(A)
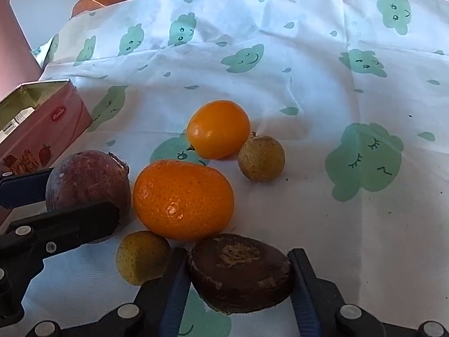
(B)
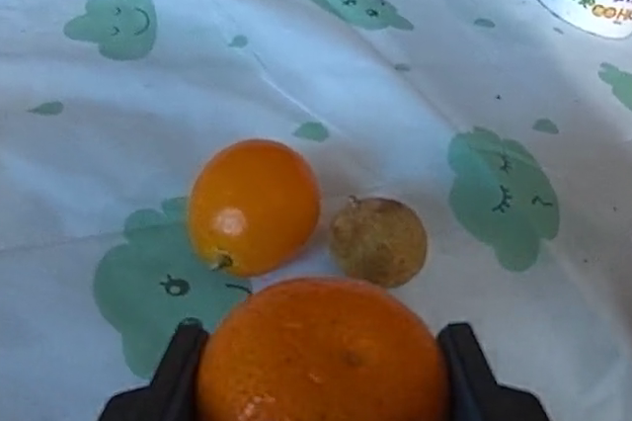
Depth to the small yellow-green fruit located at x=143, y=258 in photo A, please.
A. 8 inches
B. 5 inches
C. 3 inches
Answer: B
